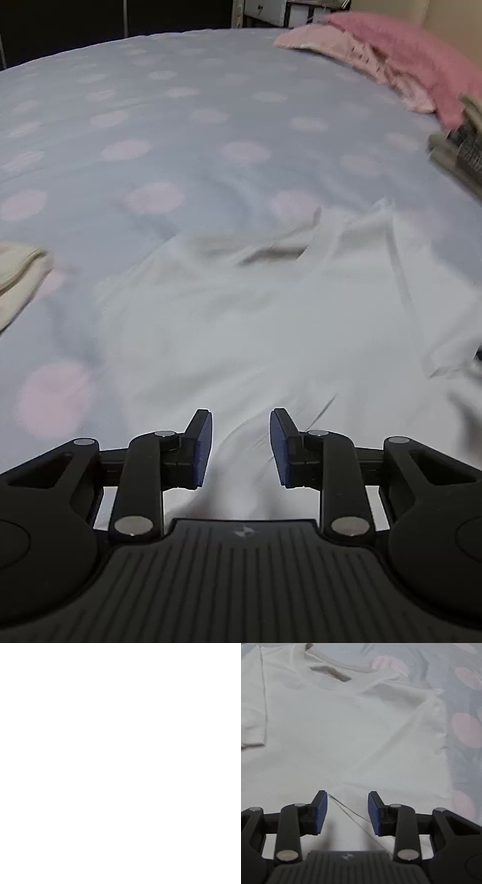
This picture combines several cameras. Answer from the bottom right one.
Between the spot at x=265, y=666 and the spot at x=443, y=742, the one that lies farther from the camera is the spot at x=265, y=666.
The white T-shirt seen at x=347, y=732 sits 0.268 metres from the camera.
A string stretched from the spot at x=443, y=742 to the white T-shirt seen at x=347, y=732 would measure 0.134 metres.
Ranking the spot at x=342, y=740 and the spot at x=460, y=644 by depth, the farther comes out as the spot at x=460, y=644.
The spot at x=367, y=729 is at a depth of 0.275 metres.
Along the camera's viewing axis, the spot at x=252, y=743 is 0.244 metres out.
From the viewpoint of this photo, the spot at x=412, y=770 is 0.261 metres away.
